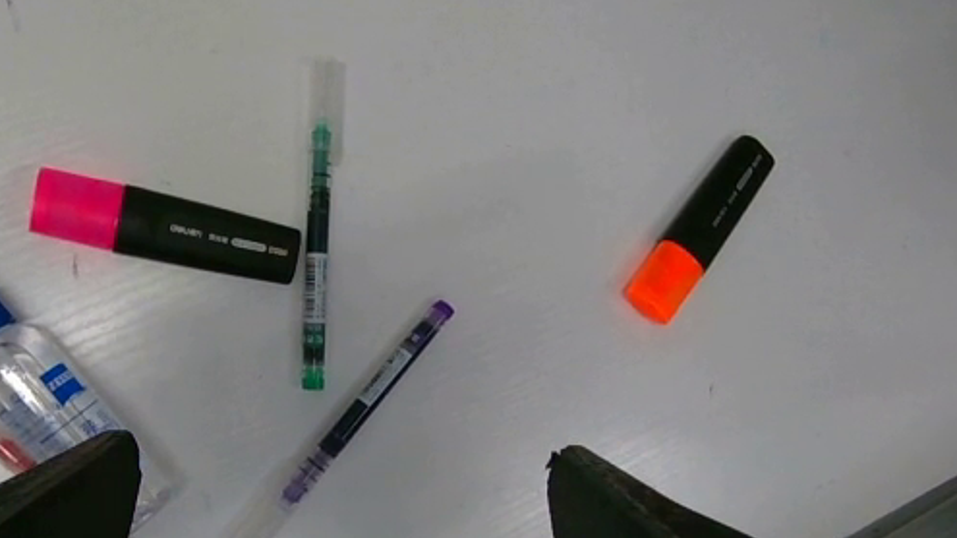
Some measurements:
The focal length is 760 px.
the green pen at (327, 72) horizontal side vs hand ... Left
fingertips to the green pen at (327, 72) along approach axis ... 23 centimeters
